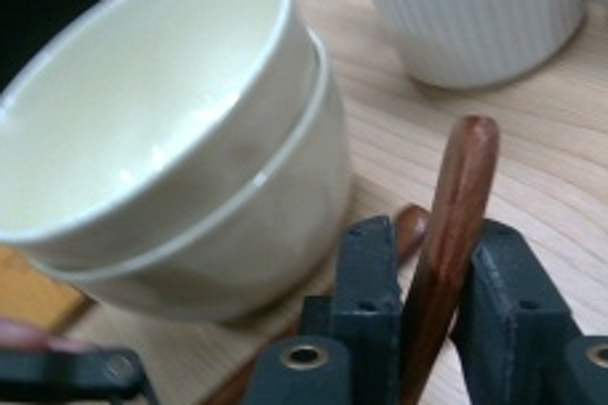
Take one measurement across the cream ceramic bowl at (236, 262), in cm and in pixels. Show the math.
True size ≈ 9.0 cm
Opposite edges: (120, 308), (345, 134)
Apparent size = √((345 − 120)² + (308 − 134)²) = 284 px
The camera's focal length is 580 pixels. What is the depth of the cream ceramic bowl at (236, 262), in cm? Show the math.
Distance from the camera = focal length × true size ÷ apparent size = 580 × 9.0 ÷ 284 = 18.4 cm
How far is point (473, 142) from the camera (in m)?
0.085
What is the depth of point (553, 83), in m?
0.231
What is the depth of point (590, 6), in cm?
25.0
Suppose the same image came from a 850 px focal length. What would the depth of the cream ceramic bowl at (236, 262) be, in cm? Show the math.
Distance from the camera = focal length × true size ÷ apparent size = 850 × 9.0 ÷ 284 = 26.9 cm
